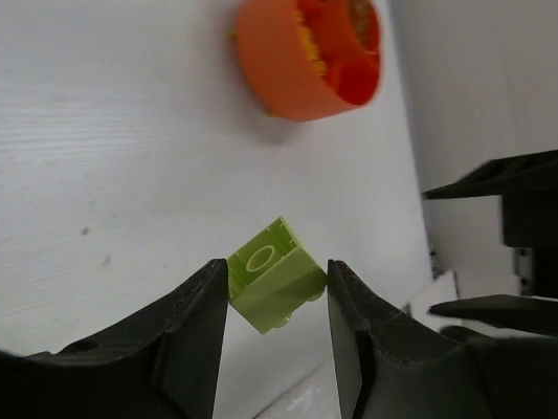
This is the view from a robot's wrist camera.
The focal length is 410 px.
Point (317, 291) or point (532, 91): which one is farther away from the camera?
Point (532, 91) is further.
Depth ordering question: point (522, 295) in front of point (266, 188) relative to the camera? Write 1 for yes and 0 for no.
1
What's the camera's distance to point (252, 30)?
About 37.9 centimeters from the camera.
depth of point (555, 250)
Roughly 25.5 centimeters from the viewpoint.
